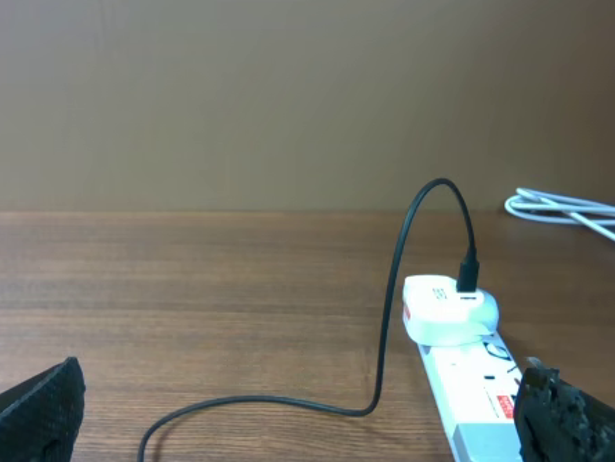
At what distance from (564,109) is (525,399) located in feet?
2.027

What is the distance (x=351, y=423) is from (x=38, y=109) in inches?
21.39

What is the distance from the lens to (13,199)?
62.5 cm

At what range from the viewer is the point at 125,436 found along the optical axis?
302mm

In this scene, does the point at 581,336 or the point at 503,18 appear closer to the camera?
the point at 581,336

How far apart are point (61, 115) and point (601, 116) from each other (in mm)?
719

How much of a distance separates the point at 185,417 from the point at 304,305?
0.161 meters

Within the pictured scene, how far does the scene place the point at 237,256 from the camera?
52.5 cm

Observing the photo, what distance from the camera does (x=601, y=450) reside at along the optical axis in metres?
0.070

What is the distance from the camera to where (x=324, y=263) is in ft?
1.680

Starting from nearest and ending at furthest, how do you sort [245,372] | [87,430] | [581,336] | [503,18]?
[87,430] < [245,372] < [581,336] < [503,18]

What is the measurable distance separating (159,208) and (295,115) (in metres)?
0.234

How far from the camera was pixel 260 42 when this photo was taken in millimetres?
544

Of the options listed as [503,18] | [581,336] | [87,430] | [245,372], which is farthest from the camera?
[503,18]

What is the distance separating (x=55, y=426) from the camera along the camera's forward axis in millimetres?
84

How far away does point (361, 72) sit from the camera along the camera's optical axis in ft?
1.857

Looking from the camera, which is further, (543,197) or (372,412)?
(543,197)

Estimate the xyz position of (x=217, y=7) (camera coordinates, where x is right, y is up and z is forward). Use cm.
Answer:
(-10.7, 26.6, 52.5)

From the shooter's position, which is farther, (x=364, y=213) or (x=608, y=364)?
(x=364, y=213)

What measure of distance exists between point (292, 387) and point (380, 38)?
42.4cm

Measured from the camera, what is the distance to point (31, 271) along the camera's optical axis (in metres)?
0.487

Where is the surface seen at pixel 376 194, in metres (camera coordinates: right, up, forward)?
(0.099, 0.053, 0.643)

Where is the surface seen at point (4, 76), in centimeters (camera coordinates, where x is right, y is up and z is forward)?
(-38.1, 19.4, 55.0)
